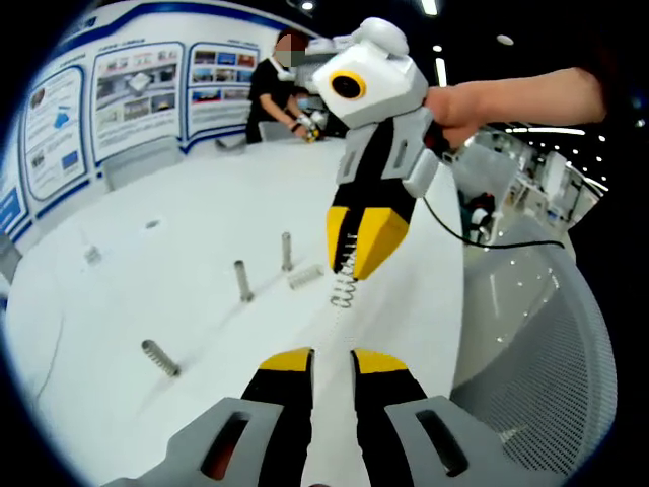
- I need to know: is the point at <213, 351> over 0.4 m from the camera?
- no
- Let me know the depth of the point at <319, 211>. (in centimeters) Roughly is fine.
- 46 cm from the camera.
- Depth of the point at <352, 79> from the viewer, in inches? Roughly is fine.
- Approximately 4 in.
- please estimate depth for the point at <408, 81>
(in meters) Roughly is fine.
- The camera is 0.11 m from the point at <408, 81>.
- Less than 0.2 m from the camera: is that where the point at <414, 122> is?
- yes
